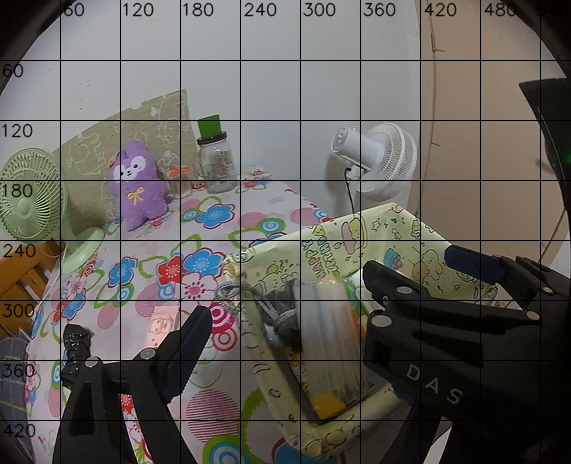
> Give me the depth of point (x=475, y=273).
11.4 centimeters
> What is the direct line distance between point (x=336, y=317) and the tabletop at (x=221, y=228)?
28.6 centimeters
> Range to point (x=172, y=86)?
39.2 centimeters
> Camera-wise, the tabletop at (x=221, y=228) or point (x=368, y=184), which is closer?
The tabletop at (x=221, y=228)
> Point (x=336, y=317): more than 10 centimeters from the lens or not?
Yes
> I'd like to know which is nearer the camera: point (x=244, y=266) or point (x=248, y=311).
Point (x=248, y=311)
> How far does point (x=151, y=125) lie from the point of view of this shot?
42.7 centimeters
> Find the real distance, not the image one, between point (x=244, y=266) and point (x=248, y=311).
4.5 centimeters
